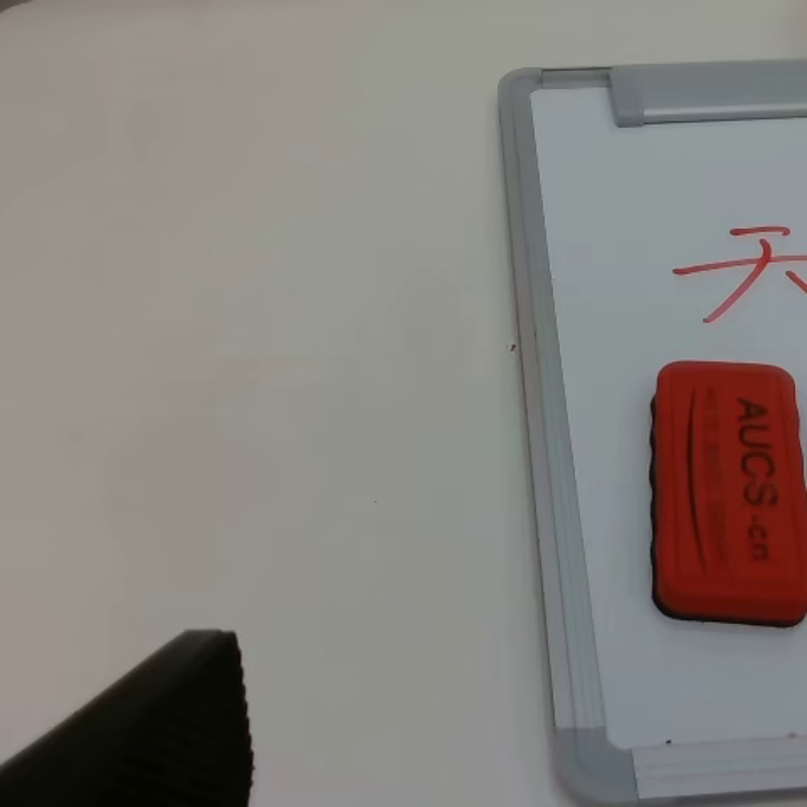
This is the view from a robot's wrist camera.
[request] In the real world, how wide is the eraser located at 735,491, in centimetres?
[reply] 5.9 centimetres.
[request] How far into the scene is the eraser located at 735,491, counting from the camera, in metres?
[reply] 0.396 metres.
